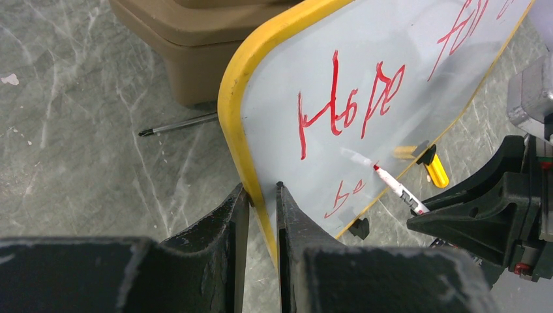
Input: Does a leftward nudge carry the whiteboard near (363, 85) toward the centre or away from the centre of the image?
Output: toward the centre
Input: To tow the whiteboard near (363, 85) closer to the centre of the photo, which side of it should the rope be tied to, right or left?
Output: left
